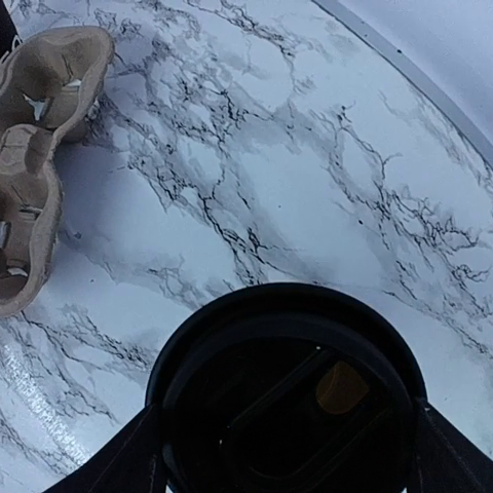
The side of the gripper that the brown pulp cup carrier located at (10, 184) is on is the left.
Looking through the wrist camera, the vertical separation between the gripper's forward line and the brown pulp cup carrier is 41 mm up.
Only counting the approach direction, the black lid is forward of the fingertip plane by 6 mm.
The gripper's vertical error to the black lid, expressed in its own frame, is 10 mm up.
Moving straight along its axis, the tool tip reaches the level of the brown pulp cup carrier after 128 mm.
